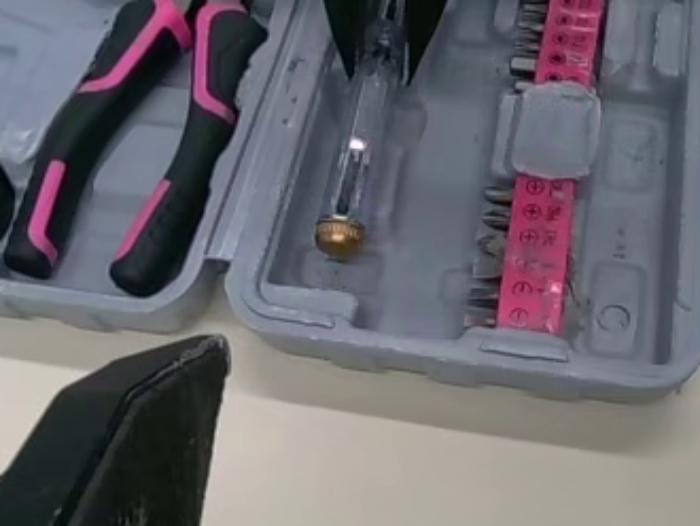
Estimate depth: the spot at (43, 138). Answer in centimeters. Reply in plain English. Approximately 25.5 centimeters.
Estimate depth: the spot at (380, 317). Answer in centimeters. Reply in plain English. Approximately 21.8 centimeters.
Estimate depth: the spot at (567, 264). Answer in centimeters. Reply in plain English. Approximately 21.1 centimeters.
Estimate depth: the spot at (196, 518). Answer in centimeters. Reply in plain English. Approximately 9.0 centimeters.
